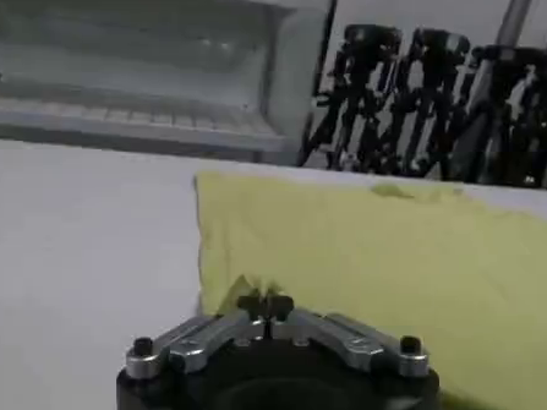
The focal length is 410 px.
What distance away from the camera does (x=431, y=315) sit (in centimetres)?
34.3

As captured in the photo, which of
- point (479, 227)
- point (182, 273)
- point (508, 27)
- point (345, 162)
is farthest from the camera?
point (508, 27)

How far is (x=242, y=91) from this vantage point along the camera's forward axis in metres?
1.39

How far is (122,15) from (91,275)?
116.2 cm

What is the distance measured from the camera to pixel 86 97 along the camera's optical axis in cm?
115.3

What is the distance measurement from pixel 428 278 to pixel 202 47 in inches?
45.16

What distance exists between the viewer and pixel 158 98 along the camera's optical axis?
4.257 feet

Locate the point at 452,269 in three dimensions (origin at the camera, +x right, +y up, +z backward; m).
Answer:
(0.181, -0.066, -0.427)

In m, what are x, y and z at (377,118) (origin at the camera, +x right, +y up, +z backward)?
(0.294, 0.249, -1.185)

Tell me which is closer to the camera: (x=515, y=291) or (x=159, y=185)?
(x=515, y=291)

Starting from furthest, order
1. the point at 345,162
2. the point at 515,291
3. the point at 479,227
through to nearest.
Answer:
the point at 345,162 → the point at 479,227 → the point at 515,291

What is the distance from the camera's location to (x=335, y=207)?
20.98 inches

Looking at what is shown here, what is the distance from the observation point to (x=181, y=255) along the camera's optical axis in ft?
1.18

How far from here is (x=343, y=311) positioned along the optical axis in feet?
1.06

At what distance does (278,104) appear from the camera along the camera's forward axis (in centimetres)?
119.9

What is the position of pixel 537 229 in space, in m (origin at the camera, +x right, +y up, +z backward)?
(0.366, -0.034, -0.591)

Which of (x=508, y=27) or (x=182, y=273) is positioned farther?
(x=508, y=27)

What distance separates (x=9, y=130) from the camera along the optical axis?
122.2 centimetres

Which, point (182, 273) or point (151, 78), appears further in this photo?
point (151, 78)

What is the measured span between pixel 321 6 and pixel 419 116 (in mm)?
603

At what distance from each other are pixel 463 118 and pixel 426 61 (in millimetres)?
318

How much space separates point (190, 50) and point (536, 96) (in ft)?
3.74

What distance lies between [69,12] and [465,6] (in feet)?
5.00
